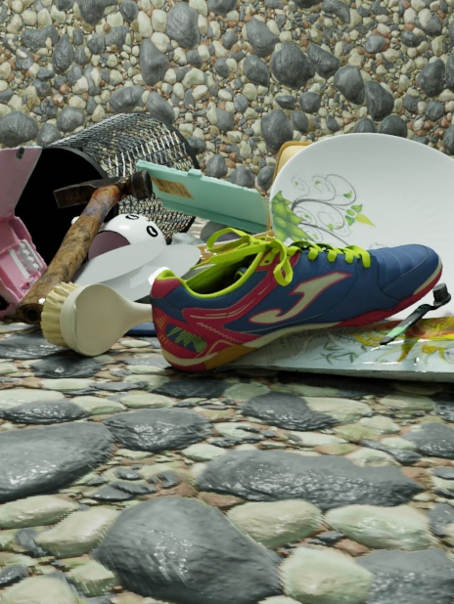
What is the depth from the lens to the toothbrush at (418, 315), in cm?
70.4
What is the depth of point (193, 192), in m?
1.051
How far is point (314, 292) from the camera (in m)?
0.656
